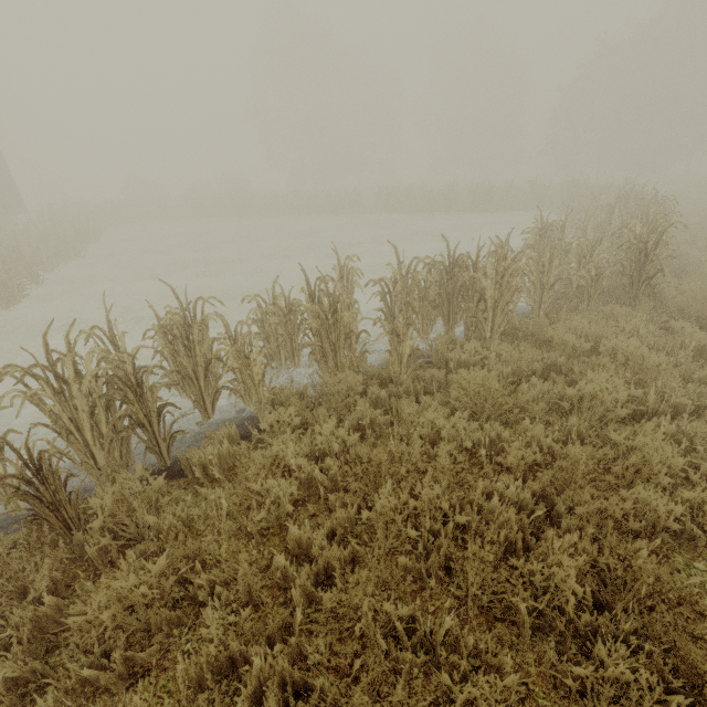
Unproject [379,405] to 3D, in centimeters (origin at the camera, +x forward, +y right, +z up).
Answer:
(518, 38, -77)

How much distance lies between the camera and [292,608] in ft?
9.53

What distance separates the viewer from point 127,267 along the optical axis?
1636 cm

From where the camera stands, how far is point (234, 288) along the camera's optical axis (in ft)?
41.9

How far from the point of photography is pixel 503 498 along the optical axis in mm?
3193

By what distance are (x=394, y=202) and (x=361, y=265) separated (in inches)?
566

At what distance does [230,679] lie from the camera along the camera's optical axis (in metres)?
2.51

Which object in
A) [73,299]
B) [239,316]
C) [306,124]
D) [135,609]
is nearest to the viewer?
[135,609]

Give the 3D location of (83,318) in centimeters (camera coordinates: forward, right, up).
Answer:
(1064, -813, 105)

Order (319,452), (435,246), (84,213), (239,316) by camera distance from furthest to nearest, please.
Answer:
1. (84,213)
2. (435,246)
3. (239,316)
4. (319,452)

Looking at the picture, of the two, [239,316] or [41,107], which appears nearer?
[239,316]

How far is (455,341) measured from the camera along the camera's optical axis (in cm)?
665

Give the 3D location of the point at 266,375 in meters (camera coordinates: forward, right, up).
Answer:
(6.60, -1.62, -0.40)

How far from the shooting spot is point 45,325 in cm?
1026

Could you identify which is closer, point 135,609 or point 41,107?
point 135,609

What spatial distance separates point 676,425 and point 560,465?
180cm

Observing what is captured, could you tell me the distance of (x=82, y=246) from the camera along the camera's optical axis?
61.5 feet

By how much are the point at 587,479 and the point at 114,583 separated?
4.10 meters

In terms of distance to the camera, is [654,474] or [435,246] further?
[435,246]

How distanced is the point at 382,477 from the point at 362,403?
1.34 m
